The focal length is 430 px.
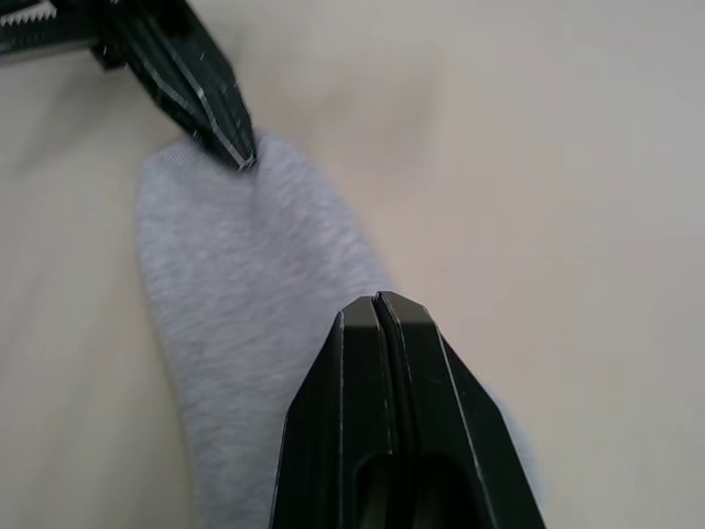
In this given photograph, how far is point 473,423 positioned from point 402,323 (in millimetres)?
20

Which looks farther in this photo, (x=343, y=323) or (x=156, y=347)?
(x=156, y=347)

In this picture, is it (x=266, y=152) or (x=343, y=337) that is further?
(x=266, y=152)

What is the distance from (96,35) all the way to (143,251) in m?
0.086

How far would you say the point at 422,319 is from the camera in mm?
76

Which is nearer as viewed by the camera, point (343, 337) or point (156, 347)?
point (343, 337)

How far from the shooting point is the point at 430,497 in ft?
0.192

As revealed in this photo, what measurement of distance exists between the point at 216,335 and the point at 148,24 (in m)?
0.119

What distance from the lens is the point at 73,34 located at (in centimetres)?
16.3

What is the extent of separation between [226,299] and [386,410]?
0.089 metres

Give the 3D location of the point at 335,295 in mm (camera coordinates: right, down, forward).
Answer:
(-5, 10, 128)

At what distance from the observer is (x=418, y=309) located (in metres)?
0.082

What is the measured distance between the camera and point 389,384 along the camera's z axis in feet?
0.212

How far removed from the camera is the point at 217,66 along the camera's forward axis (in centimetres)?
17.2

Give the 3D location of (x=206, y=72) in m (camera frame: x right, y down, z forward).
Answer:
(-0.055, -0.071, 0.161)

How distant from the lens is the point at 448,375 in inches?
2.61

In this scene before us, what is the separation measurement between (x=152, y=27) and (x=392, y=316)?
0.492 ft

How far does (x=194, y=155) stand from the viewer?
0.183 m

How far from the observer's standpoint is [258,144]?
183 mm

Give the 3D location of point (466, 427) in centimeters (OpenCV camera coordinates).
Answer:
(1.6, 2.3, 5.9)
